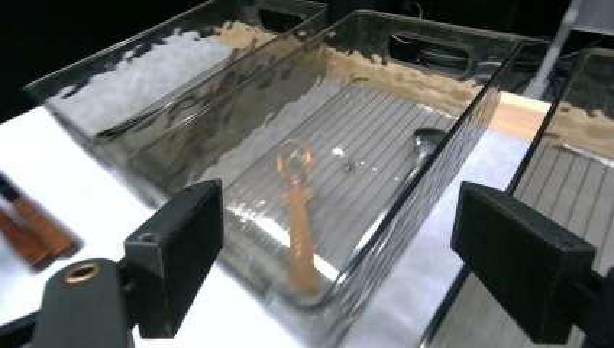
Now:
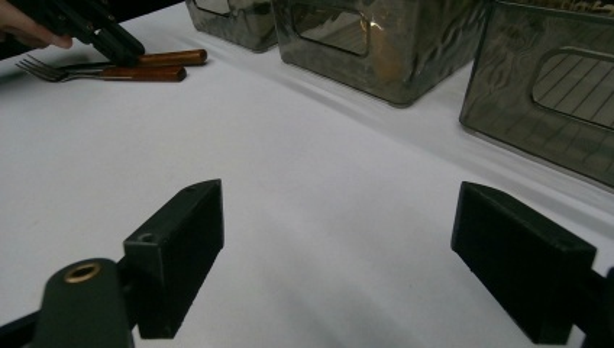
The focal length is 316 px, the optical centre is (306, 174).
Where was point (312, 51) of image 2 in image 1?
hidden
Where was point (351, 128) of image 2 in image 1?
out of view
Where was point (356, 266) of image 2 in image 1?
out of view
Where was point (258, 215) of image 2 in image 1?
out of view
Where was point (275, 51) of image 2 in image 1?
hidden
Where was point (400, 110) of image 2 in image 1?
out of view
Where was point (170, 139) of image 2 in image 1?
out of view
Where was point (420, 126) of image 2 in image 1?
out of view
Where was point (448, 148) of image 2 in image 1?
out of view
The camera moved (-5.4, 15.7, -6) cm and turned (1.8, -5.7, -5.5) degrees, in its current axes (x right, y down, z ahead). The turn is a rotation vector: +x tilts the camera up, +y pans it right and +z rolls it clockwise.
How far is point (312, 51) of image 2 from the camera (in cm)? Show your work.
Same point in image 1: hidden, so can't triangulate
Estimated depth ≈ 27.0 cm
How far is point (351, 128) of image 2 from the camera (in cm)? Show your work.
Same point in image 1: out of view, so can't triangulate
Estimated depth ≈ 22.3 cm
